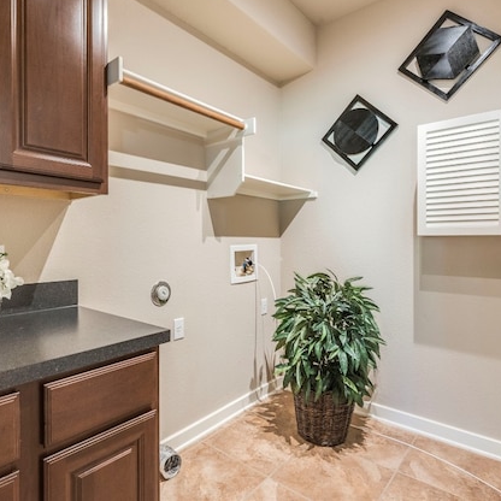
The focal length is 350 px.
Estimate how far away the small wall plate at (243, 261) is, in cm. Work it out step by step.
Edge pixels: (243, 244), (243, 283)
True size ≈ 26.8 cm
Apparent size = 283 − 244 = 39 px
Distance = focal length × true size / apparent size = 350 × 26.8 / 39 = 240.5 cm
